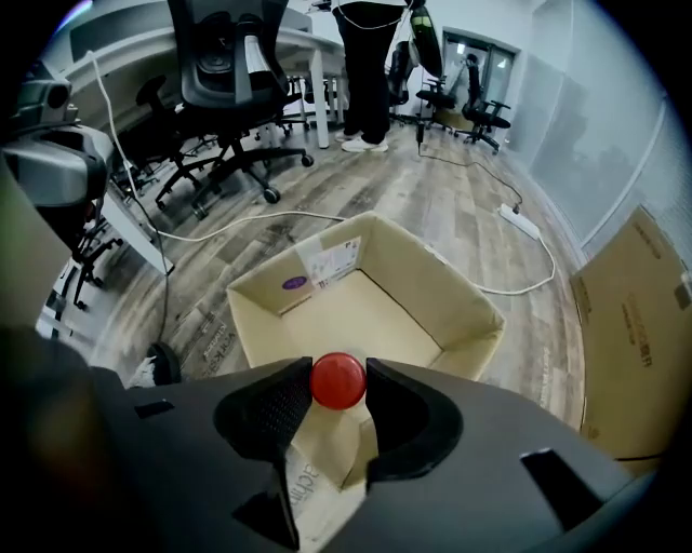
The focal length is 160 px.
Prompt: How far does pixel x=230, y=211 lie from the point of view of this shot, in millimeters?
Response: Looks like 617 mm.

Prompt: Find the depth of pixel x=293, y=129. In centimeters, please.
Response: Roughly 168.6 cm from the viewpoint.

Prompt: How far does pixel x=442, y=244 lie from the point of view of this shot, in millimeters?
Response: That's 452 mm.

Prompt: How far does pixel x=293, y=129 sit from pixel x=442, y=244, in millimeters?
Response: About 2460 mm, straight-line.

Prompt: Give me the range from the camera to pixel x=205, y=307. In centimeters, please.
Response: 37.1 cm or so.

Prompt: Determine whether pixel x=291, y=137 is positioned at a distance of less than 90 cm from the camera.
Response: no

